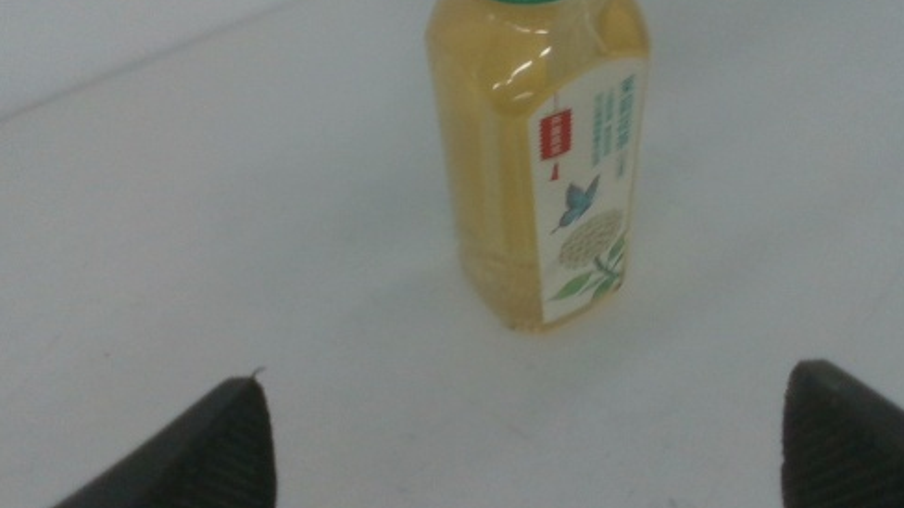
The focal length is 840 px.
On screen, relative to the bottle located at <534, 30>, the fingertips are lower.
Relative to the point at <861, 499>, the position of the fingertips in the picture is higher.
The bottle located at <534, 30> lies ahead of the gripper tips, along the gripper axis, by 138mm.
